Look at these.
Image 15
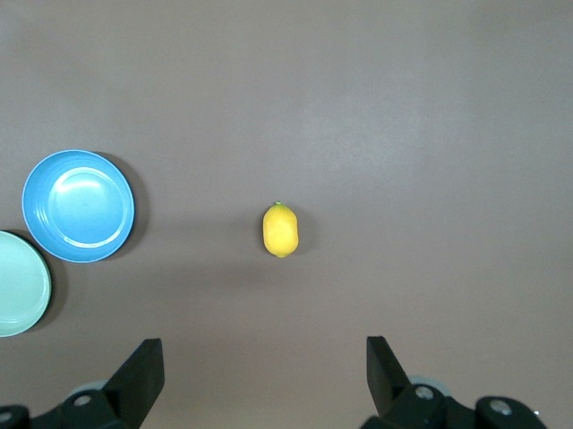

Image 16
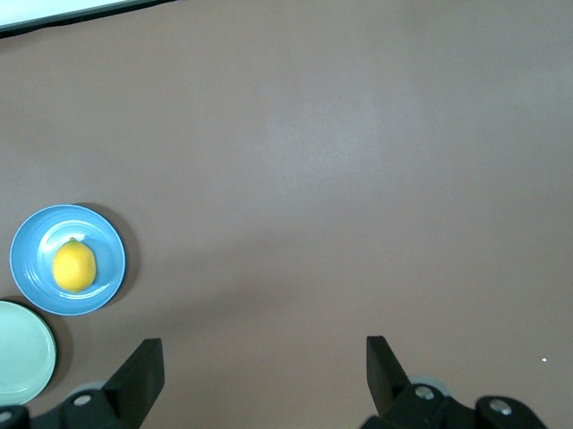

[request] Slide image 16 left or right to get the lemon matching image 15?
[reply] Right.
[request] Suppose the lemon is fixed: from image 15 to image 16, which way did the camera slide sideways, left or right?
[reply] Right.
